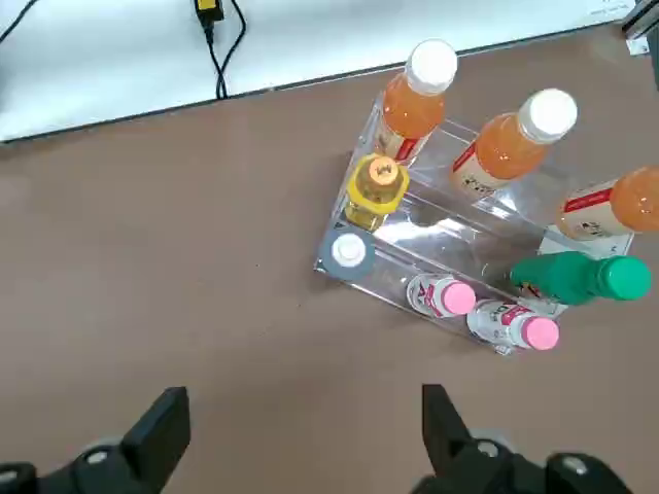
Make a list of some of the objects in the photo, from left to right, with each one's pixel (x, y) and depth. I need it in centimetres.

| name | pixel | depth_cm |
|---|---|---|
| blue bottle white cap | [348, 250] | 46.5 |
| yellow bottle | [377, 185] | 39.0 |
| orange bottle | [413, 104] | 36.0 |
| clear plastic tray | [435, 227] | 66.5 |
| white bottle pink cap | [458, 297] | 48.0 |
| orange bottle | [509, 146] | 35.3 |
| white bottle pink cap | [540, 332] | 47.9 |
| green bottle | [567, 277] | 45.6 |
| orange bottle | [628, 204] | 38.3 |

